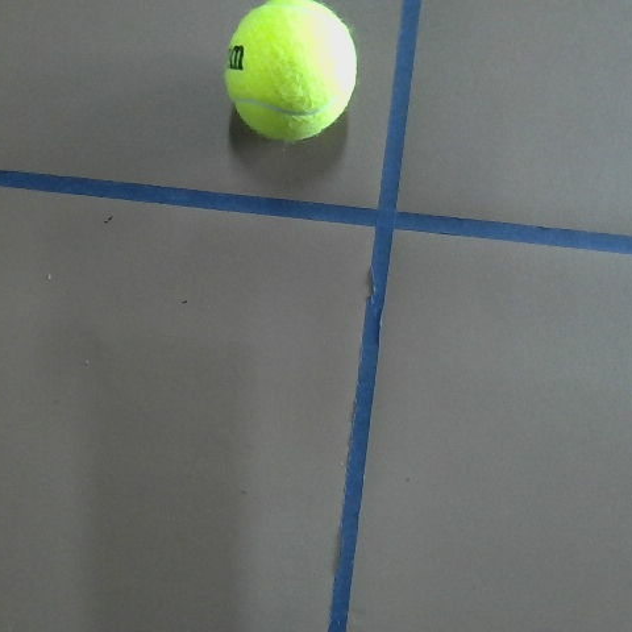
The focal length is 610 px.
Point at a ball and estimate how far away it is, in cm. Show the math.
Position in the image: (291, 71)
Edge pixels: (225, 70), (356, 70)
Apparent size = 356 − 225 = 131 px
Actual size ≈ 6.5 cm
Distance from the camera = focal length × actual size ÷ apparent size = 610 × 6.5 ÷ 131 = 30.3 cm
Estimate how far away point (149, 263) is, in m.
0.35
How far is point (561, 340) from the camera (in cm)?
34.6
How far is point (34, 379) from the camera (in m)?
0.36
